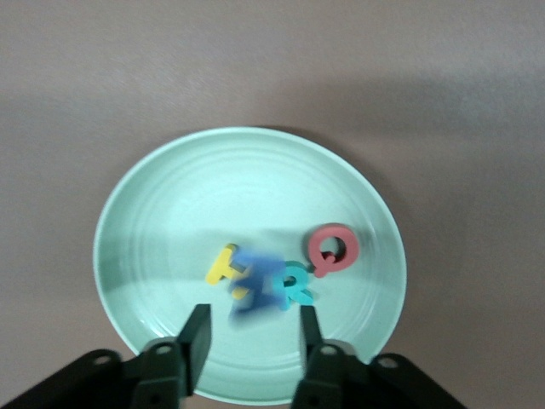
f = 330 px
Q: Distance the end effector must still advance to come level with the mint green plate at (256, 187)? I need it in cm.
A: 5.6
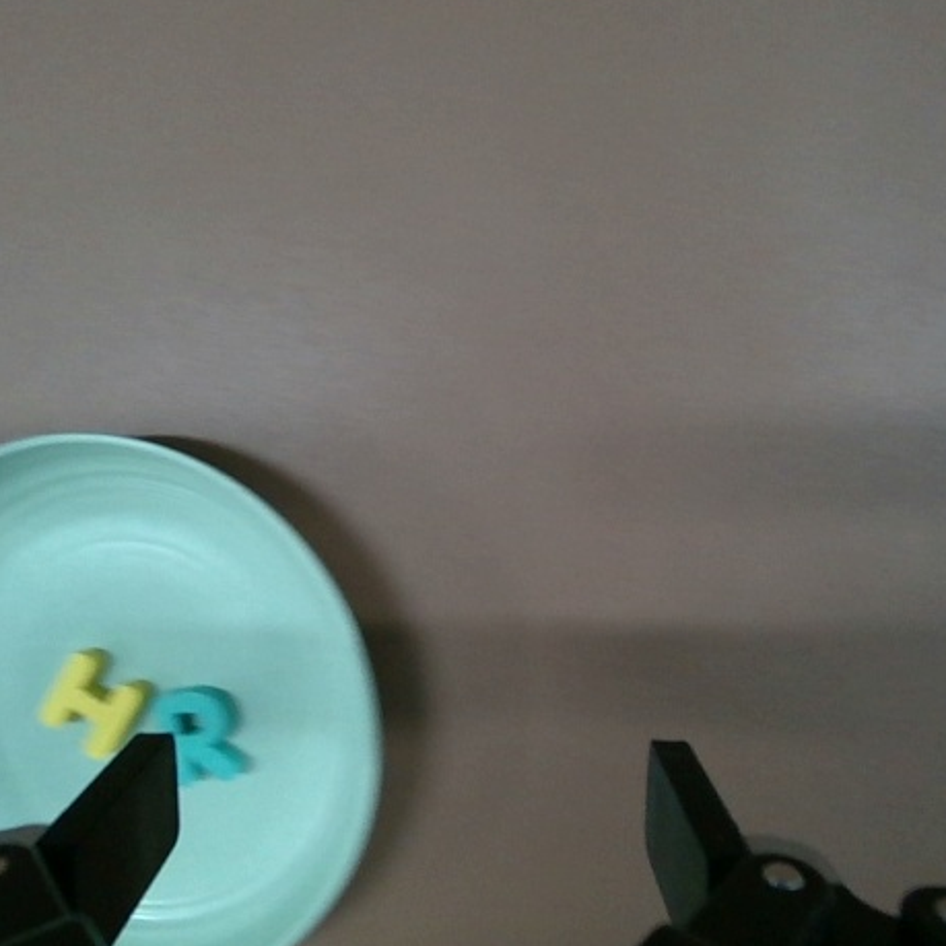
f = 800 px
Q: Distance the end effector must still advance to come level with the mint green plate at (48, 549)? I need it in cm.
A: 13.1
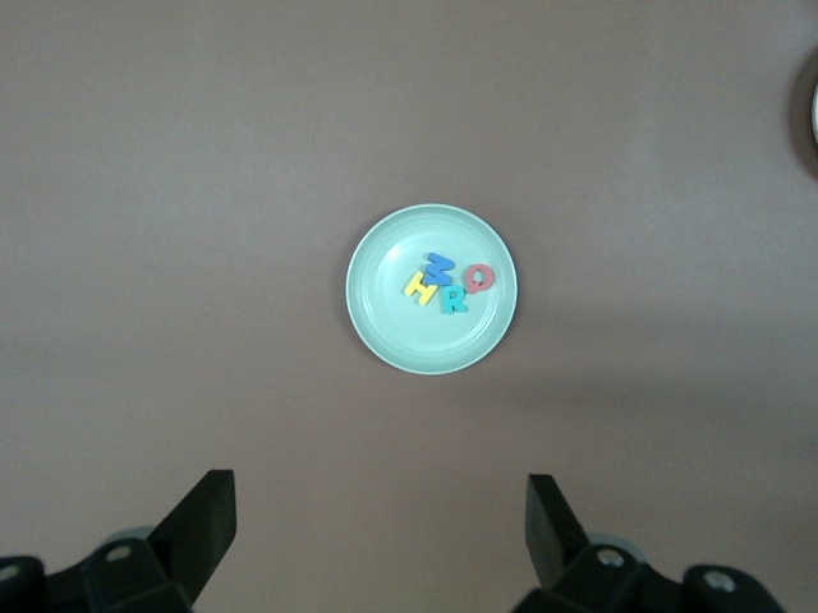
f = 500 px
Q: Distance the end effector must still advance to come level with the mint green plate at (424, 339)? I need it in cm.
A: 44.3
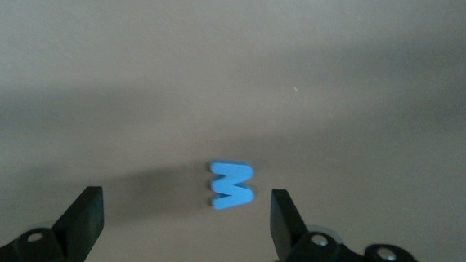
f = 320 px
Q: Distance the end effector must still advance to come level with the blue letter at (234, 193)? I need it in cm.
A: 7.7
